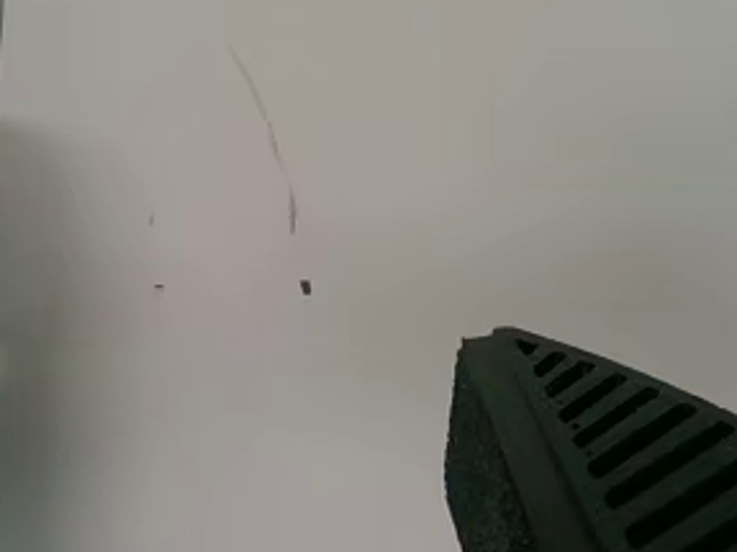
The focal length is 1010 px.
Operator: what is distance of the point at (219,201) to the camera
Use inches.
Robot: Roughly 16.2 in.
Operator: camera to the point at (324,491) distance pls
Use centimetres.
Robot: Around 35.5 cm.
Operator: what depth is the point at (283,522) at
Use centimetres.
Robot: Estimated at 34.8 cm.
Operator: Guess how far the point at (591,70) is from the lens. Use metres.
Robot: Around 0.459 m.
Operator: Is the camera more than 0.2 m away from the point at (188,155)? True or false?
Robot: True.
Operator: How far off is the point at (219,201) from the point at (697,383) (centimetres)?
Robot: Best guess: 19.6 cm.
